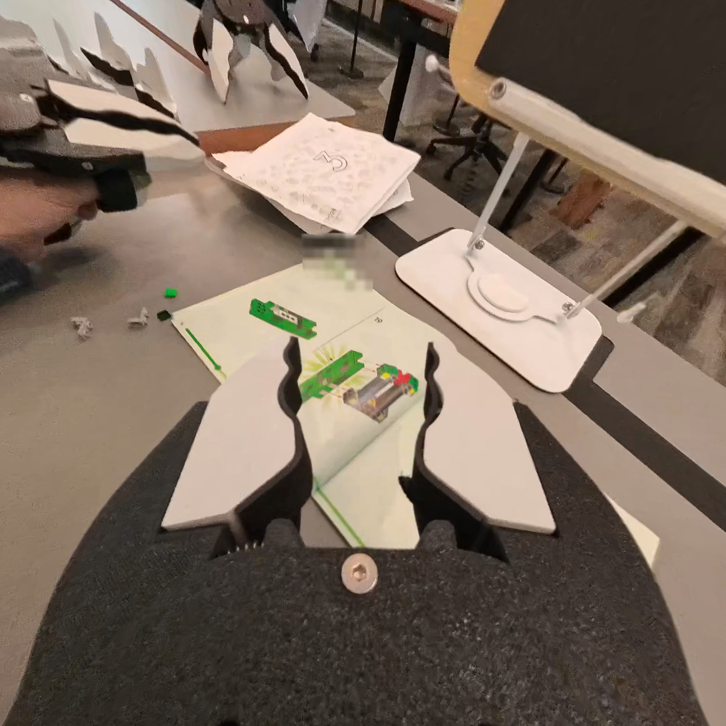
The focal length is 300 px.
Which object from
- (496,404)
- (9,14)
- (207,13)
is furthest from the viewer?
(9,14)

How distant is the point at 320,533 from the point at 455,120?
11.802 feet

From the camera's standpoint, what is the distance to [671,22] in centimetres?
18.5

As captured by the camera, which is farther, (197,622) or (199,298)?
(199,298)

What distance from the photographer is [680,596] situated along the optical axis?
0.703 ft

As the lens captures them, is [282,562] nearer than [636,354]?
Yes

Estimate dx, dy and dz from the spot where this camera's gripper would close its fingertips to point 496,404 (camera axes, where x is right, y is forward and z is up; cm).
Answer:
(3.9, -5.3, -2.2)

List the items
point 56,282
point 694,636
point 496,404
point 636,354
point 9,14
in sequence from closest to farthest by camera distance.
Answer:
point 496,404 < point 694,636 < point 56,282 < point 636,354 < point 9,14

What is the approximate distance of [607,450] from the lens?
0.893ft

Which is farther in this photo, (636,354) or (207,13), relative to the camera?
(207,13)

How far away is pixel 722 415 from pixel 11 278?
667mm

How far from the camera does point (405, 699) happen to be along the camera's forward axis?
3.8 cm

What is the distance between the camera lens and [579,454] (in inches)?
10.39

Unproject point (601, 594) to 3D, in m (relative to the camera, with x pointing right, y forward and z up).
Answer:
(0.040, 0.051, -0.038)

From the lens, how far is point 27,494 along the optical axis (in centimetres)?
17.4

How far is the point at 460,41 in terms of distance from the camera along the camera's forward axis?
10.17 inches

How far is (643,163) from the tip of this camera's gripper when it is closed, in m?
0.230

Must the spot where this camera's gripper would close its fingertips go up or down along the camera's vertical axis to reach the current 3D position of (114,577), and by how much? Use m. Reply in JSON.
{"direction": "down", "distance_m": 0.046}

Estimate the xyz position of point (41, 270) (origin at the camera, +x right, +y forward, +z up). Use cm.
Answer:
(-27.2, 25.8, 7.8)

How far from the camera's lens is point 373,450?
0.227 meters

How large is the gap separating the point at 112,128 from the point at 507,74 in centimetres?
30.1

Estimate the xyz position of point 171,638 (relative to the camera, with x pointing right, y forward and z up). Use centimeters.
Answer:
(-2.7, 4.3, -3.8)

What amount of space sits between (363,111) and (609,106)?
296.0cm

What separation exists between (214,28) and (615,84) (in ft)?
1.633

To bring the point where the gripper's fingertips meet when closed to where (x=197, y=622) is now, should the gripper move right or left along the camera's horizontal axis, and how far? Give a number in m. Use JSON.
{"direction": "left", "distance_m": 0.024}

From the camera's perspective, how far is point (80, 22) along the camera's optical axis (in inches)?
20.04
